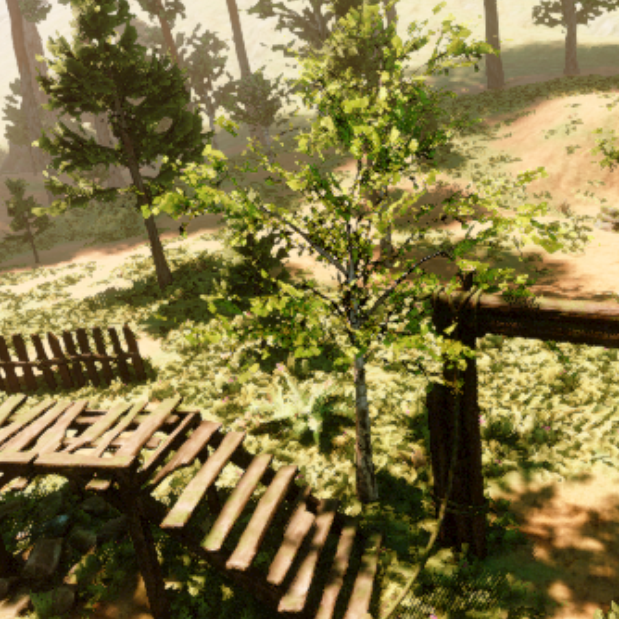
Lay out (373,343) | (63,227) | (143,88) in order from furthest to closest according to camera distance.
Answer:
(63,227) → (143,88) → (373,343)

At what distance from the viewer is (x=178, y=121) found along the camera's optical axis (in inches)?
599

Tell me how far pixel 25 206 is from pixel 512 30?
42.4m

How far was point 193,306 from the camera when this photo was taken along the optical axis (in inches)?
622

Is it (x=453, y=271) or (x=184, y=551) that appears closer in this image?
(x=184, y=551)

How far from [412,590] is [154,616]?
2.92m

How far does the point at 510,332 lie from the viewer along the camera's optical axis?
582 cm

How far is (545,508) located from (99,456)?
5.66 metres

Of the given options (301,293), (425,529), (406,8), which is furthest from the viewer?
(406,8)

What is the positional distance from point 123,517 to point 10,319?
1161 centimetres

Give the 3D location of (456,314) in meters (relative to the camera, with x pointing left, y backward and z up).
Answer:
(-1.54, -6.04, -0.04)

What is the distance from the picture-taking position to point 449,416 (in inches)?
266

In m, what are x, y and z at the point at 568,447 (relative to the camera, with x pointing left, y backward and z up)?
(-3.91, -8.75, -2.07)

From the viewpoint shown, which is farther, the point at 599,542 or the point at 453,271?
the point at 453,271

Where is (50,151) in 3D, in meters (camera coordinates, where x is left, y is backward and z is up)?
(6.32, -14.95, 3.93)

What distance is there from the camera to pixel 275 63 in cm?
5461

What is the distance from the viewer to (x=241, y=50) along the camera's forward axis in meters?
38.5

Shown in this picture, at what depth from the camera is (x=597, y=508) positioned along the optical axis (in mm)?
7652

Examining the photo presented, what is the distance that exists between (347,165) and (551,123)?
10171mm

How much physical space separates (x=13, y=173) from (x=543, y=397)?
44852mm

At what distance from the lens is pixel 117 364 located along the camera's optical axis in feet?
43.3

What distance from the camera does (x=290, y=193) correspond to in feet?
95.8

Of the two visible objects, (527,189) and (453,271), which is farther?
(527,189)
